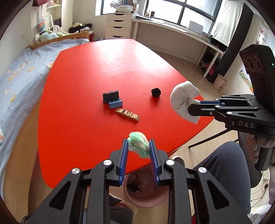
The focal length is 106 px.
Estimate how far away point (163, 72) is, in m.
0.378
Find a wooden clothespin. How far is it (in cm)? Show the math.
Pixel: (127, 114)
Endpoints: (116, 109), (139, 119)
Size in the image = sqrt((139 - 116)^2 + (119 - 109)^2) = 25 px
Real size: about 6.0 cm
Depth = focal length * real size / size in the image = 106 * 6.0 / 25 = 25.4 cm
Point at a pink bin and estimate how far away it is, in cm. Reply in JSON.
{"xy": [146, 194], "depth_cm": 48.5}
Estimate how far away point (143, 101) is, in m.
0.274
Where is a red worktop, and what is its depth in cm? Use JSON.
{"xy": [106, 69], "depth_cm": 34.2}
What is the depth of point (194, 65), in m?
1.720
